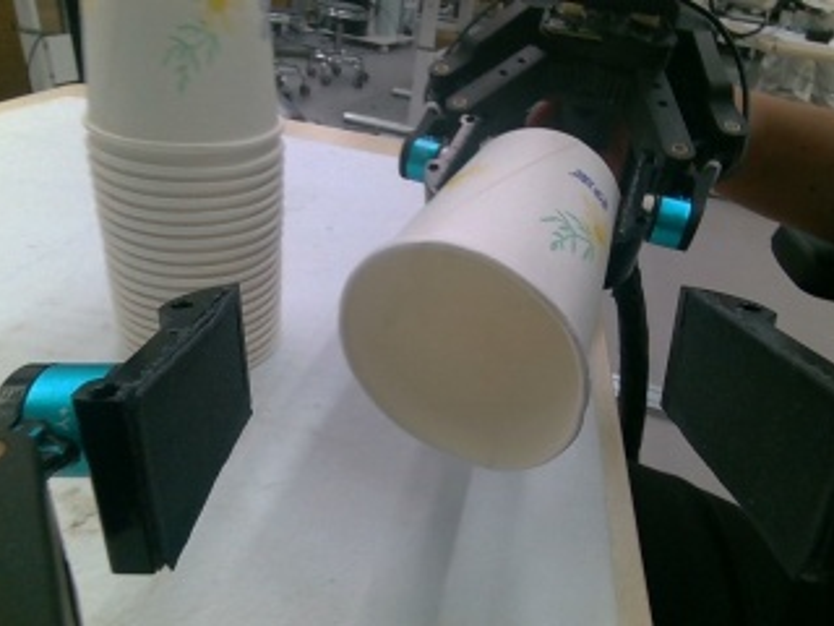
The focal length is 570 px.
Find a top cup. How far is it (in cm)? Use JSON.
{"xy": [178, 53], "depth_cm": 17.7}
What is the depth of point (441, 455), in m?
0.227
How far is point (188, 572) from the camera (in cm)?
17.4
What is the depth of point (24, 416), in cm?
6.4
